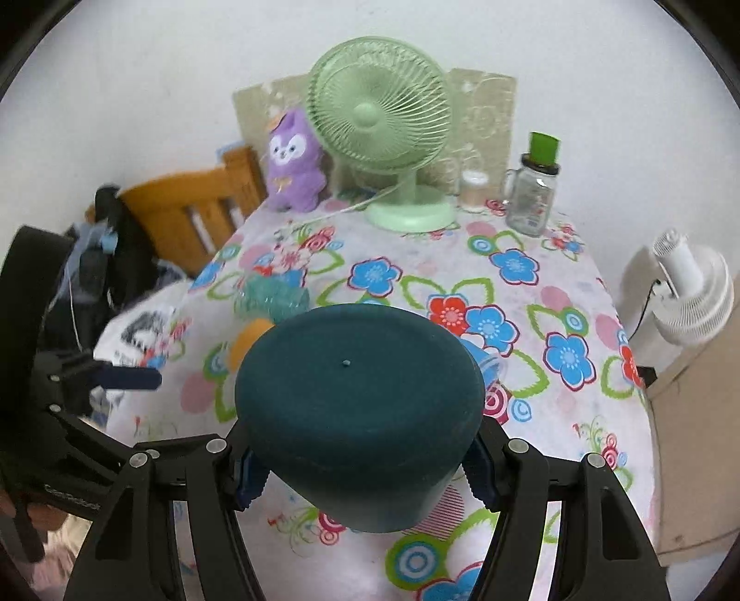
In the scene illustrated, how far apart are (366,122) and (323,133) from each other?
0.090m

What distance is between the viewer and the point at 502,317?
13.29 inches

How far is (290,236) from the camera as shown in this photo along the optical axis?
50.4 centimetres

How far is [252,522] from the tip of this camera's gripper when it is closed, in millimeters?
208

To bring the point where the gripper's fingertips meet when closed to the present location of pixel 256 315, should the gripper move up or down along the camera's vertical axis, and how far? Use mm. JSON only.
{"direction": "up", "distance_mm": 38}

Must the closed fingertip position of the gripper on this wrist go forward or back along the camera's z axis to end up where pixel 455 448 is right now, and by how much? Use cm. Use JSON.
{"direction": "back", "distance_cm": 6.7}

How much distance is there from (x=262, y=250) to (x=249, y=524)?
43.5 centimetres

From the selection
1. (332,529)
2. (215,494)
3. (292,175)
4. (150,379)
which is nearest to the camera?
(215,494)

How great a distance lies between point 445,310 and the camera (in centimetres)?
35.4

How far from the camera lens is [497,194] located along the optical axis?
543 millimetres

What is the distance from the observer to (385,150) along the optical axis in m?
0.342

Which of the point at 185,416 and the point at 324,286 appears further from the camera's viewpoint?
the point at 324,286

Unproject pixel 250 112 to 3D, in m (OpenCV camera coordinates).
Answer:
(-0.269, -0.468, 0.490)

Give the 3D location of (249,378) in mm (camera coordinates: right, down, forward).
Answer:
(-32, 17, 71)

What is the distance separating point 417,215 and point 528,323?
27.1 cm

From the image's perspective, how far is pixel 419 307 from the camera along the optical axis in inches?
14.09

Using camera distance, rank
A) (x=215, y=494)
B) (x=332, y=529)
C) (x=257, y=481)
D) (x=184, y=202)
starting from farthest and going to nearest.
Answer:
(x=184, y=202)
(x=332, y=529)
(x=257, y=481)
(x=215, y=494)

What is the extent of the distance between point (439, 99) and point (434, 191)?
0.264 metres

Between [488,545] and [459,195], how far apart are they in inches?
22.50

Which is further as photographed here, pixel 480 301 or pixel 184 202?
pixel 184 202

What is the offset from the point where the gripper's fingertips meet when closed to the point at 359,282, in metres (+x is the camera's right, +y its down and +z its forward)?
(-0.013, -0.085, 0.274)

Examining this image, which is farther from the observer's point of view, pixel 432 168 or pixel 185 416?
pixel 432 168

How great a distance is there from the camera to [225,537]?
1.66 inches

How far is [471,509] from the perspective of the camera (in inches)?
7.87

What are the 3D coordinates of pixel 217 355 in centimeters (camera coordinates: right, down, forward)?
(-19.9, 5.2, 33.8)

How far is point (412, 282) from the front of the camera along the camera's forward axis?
393 mm

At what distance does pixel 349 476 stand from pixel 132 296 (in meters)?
1.061
